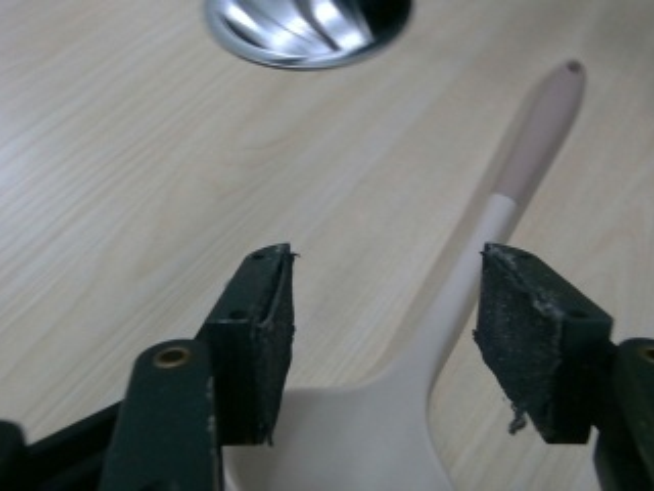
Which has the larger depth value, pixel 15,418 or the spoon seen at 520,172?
spoon seen at 520,172
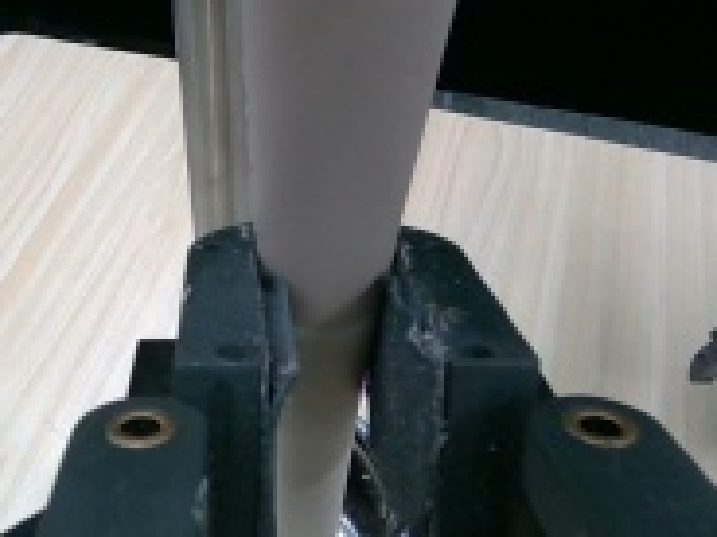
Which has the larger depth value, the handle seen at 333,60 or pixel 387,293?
pixel 387,293
